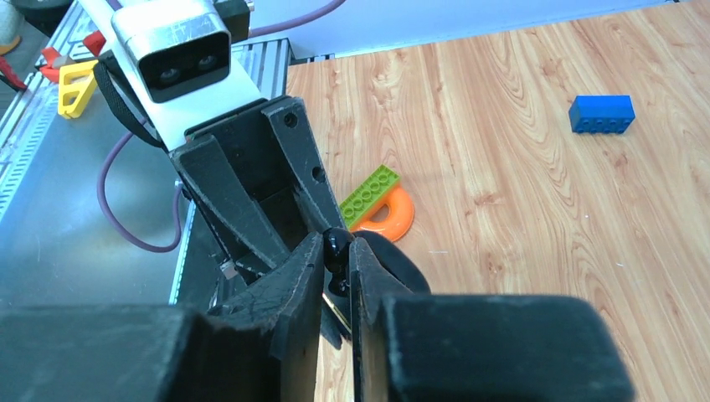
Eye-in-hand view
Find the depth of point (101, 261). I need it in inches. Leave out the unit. 20.2
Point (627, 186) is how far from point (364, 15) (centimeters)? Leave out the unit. 50.3
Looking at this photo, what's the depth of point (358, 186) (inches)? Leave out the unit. 18.0
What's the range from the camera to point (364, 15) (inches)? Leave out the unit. 26.0
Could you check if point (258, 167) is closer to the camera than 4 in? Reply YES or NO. NO
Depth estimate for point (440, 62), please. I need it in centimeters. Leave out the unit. 60.3
